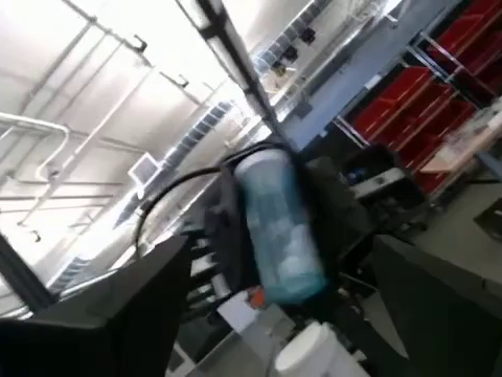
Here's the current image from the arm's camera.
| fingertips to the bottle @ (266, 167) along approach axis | 0.05 meters |
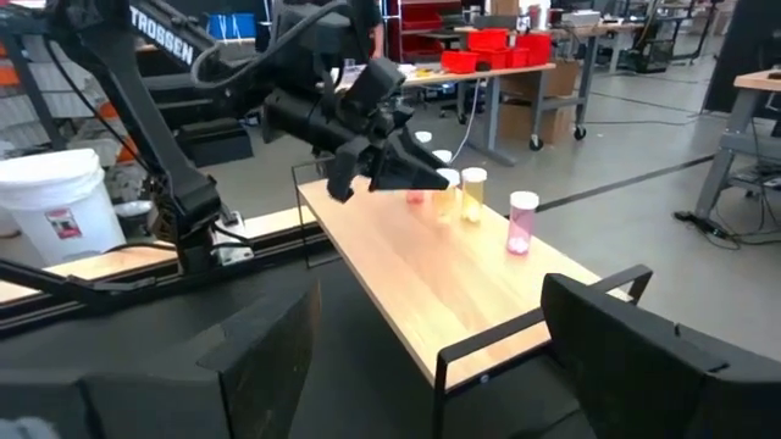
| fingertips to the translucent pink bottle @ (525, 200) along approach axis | 0.27 meters |
